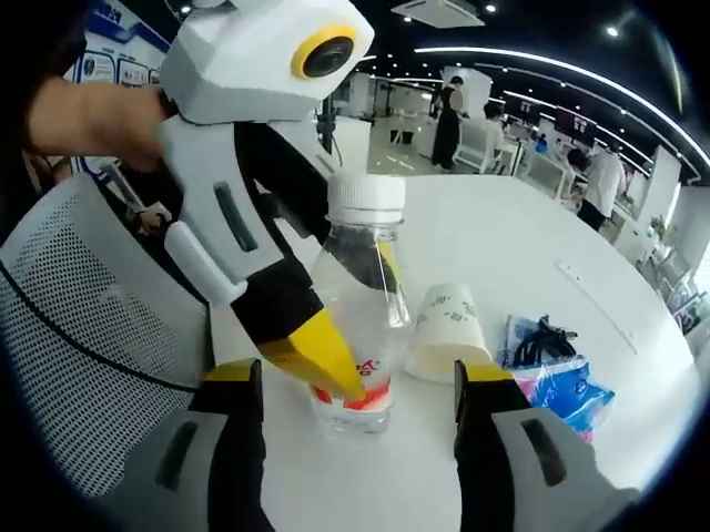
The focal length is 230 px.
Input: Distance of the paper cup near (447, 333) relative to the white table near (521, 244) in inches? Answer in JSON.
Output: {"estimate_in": 14.4}
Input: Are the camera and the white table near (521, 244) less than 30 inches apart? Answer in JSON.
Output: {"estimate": true}
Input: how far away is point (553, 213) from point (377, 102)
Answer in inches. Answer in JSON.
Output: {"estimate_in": 222.0}
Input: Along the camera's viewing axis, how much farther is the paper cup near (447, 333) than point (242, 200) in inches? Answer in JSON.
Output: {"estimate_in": 3.8}
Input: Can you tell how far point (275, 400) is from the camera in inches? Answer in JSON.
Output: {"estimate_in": 6.6}
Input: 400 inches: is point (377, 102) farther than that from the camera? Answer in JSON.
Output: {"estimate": false}
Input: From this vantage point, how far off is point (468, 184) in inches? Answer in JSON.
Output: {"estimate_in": 25.3}
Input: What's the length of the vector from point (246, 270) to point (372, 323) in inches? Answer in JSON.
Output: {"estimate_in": 1.9}
